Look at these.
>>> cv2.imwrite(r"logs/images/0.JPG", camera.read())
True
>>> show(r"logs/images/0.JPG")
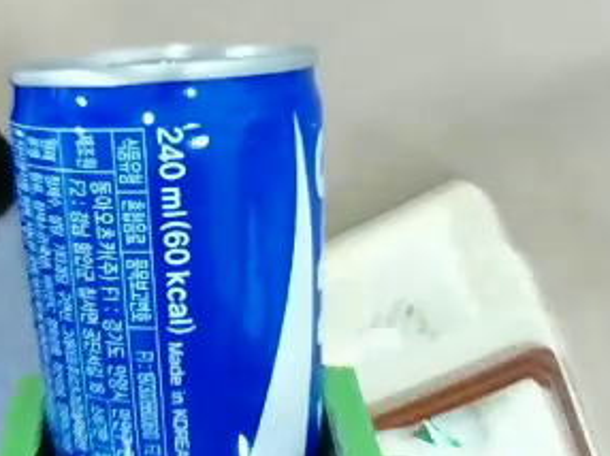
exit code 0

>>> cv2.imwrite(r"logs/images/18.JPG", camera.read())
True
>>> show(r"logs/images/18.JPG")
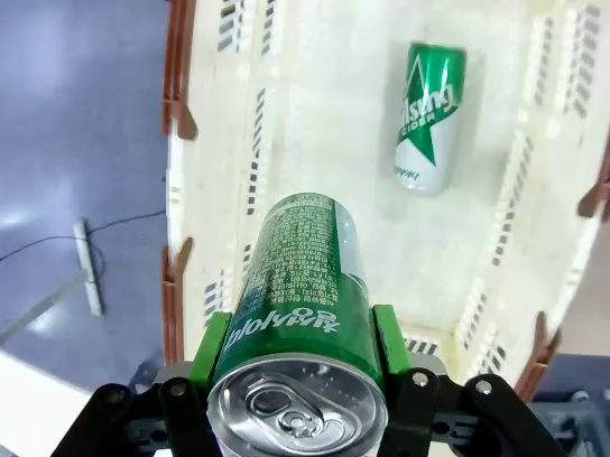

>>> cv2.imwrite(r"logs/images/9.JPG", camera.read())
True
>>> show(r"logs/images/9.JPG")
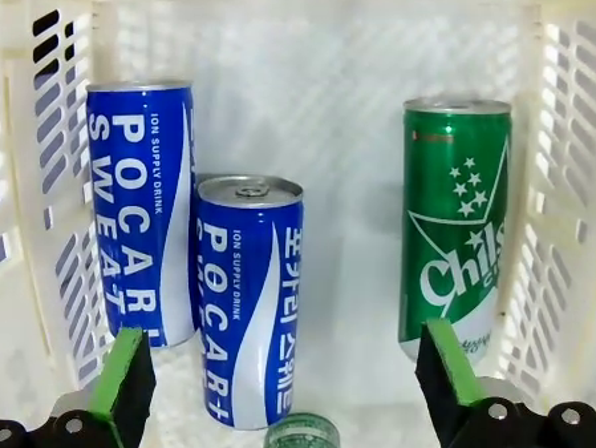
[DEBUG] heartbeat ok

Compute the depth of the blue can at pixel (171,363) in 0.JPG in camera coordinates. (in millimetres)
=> Maybe 112 mm.
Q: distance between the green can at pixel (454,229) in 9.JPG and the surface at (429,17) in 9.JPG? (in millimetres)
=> Estimated: 109 mm.
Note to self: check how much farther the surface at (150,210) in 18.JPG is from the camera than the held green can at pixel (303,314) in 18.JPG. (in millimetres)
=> About 1349 mm further away.
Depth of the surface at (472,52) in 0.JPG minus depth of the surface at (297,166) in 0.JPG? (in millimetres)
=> Something like 361 mm.
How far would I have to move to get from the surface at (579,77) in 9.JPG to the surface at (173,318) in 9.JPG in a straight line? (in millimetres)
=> About 223 mm, straight-line.
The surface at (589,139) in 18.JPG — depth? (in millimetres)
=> Close to 191 mm.
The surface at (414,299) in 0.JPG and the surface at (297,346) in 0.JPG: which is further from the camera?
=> The surface at (414,299) in 0.JPG is further.
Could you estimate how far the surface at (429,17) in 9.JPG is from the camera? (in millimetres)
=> Maybe 223 mm.
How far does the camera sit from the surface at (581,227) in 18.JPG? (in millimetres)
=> Roughly 190 mm from the viewpoint.
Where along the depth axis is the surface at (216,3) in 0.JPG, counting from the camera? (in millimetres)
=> Roughly 461 mm.
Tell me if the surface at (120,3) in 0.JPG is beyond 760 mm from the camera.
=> No
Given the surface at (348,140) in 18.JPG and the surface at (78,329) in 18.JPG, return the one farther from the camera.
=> Looks like the surface at (78,329) in 18.JPG.
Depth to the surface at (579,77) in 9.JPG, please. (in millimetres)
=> It's about 184 mm away.
